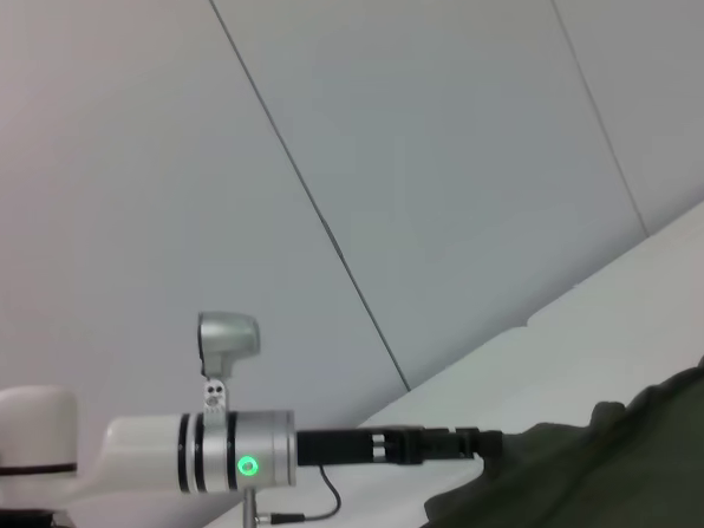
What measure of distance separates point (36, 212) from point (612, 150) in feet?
2.277

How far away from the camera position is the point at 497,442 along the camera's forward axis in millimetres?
579

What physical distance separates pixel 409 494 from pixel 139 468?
0.254 m

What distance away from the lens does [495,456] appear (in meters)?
0.573

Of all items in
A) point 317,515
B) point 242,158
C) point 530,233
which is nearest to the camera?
point 317,515

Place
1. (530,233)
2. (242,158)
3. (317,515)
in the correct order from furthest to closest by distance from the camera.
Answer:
(530,233), (242,158), (317,515)

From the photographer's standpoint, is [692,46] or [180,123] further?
[692,46]

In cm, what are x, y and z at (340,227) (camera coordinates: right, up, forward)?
(-1.3, 4.3, 83.2)

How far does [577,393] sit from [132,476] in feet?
1.294

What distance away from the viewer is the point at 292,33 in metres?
0.789

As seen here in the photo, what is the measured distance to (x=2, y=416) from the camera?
487mm

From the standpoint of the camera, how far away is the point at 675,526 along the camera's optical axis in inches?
17.62

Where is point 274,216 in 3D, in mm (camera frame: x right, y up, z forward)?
(-87, 53, 806)

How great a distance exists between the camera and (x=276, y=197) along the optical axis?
80.4cm

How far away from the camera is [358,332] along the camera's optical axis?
2.793 feet

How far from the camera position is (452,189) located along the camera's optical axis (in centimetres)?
87.1

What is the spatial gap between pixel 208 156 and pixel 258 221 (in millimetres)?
88

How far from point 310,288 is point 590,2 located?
499 mm

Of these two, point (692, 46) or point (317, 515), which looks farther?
point (692, 46)

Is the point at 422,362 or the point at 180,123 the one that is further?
the point at 422,362

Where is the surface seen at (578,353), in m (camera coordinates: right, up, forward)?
(0.232, -0.092, 0.734)

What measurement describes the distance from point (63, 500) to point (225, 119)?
430mm

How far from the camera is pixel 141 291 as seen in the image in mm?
769
